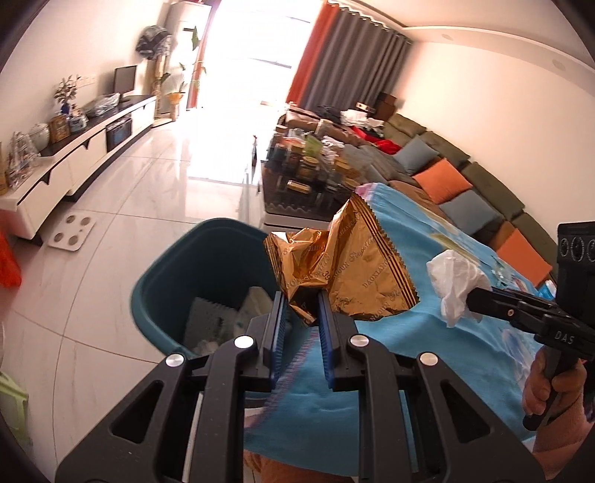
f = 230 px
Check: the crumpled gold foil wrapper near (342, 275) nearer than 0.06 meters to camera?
No
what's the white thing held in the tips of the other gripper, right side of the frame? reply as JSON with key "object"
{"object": "crumpled white tissue"}
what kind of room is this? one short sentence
It's a living room in a home.
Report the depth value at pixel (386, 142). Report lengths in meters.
Close to 2.36 meters.
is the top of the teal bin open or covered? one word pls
Open
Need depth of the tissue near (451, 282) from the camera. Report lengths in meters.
Roughly 0.15 meters from the viewpoint.
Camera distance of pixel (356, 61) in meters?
2.70 meters or so.
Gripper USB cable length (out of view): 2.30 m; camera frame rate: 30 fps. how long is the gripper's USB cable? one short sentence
The gripper's USB cable is 2.30 m long.
